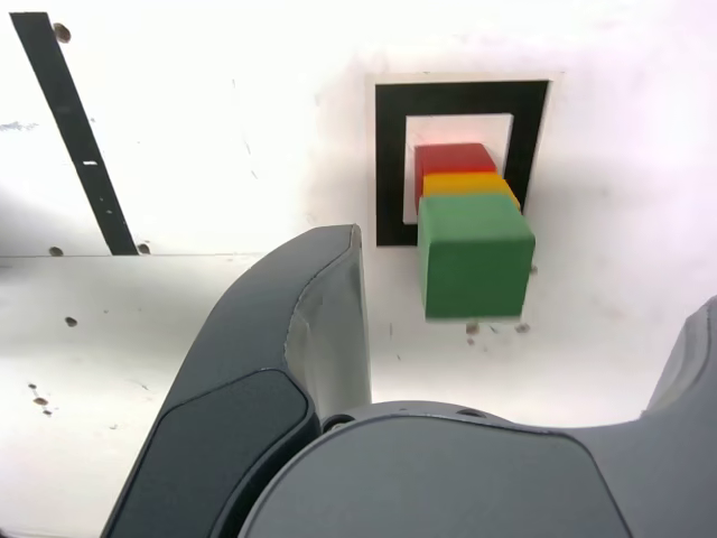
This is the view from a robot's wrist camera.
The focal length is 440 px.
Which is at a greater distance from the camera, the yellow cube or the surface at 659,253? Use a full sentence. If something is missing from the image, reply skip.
In this photo, of the yellow cube and the surface at 659,253, the more distant one is the surface at 659,253.
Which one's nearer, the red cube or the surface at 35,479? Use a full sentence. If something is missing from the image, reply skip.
The nearer to the camera, of the red cube and the surface at 35,479, is the red cube.
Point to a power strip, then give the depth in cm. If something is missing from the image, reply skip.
skip
